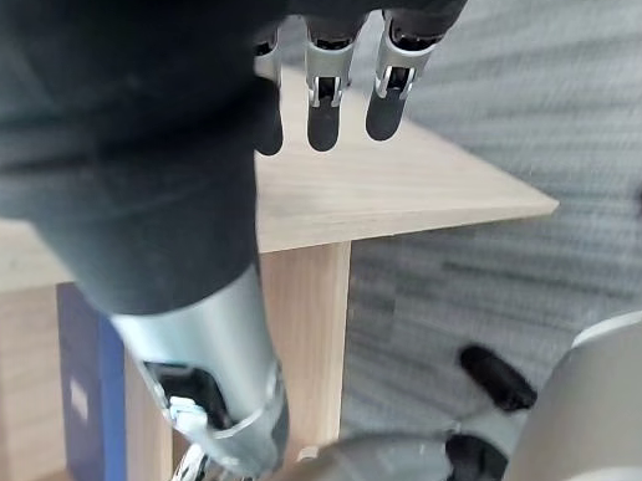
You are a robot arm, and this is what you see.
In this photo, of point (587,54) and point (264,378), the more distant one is point (587,54).
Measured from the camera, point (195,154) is 6.1 centimeters away.
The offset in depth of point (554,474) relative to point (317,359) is -66.3 centimeters.
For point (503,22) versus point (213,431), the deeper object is point (503,22).
